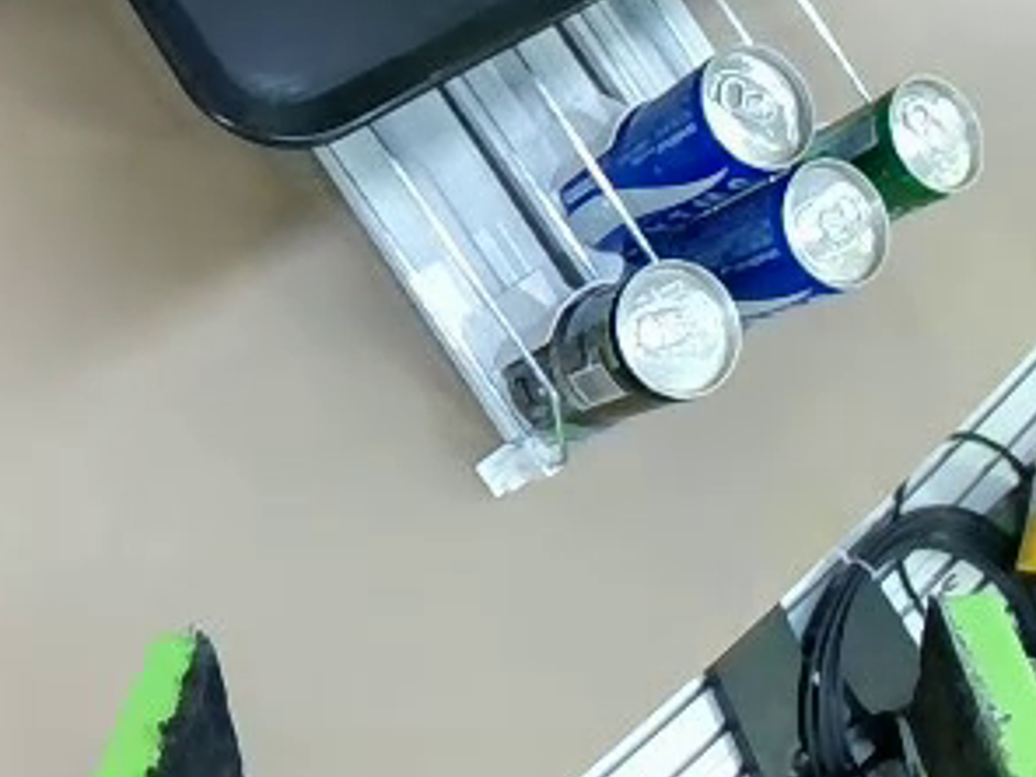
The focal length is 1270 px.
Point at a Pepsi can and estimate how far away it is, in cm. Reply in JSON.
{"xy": [726, 131], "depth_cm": 46.9}
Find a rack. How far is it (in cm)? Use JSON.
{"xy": [453, 183], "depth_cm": 57.3}
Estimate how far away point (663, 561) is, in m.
0.579
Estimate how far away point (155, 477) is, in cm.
50.5
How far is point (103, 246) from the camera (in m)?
0.518
